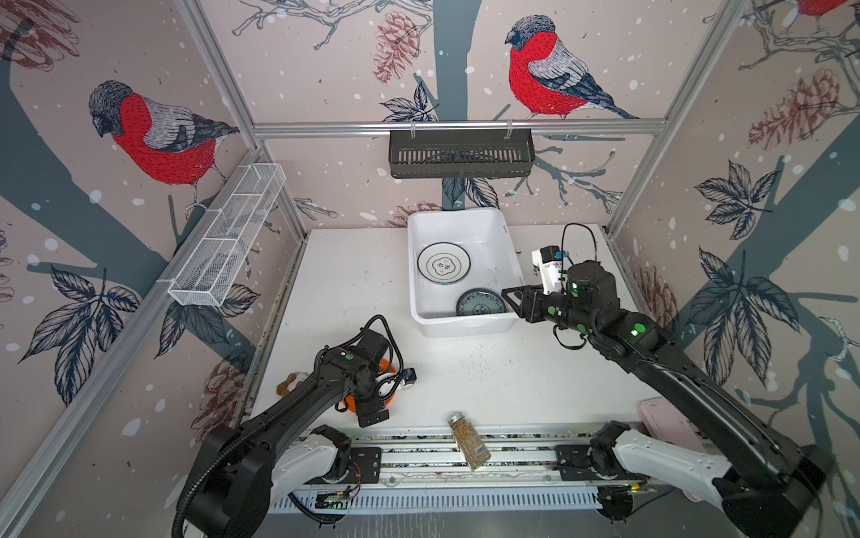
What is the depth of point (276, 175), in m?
0.90
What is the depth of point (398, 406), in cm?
84.4
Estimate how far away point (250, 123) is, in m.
0.92
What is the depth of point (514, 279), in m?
0.92
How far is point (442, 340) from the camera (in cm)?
94.6
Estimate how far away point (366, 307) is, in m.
1.04
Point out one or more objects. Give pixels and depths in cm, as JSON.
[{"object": "white plate green rim", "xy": [440, 262], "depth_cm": 111.1}, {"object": "glass spice jar", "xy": [476, 453], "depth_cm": 72.3}]
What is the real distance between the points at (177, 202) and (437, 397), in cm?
75.5
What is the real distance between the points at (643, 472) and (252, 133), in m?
1.22
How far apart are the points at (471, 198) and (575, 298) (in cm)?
71.6
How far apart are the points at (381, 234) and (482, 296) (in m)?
0.47
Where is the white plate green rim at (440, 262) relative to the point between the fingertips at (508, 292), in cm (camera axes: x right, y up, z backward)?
-14.9, 6.0, -40.0
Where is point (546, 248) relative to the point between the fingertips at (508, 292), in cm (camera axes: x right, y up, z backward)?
5.5, 9.4, 8.9
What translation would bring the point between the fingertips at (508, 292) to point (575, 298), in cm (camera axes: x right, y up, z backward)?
7.5, 0.8, 17.4
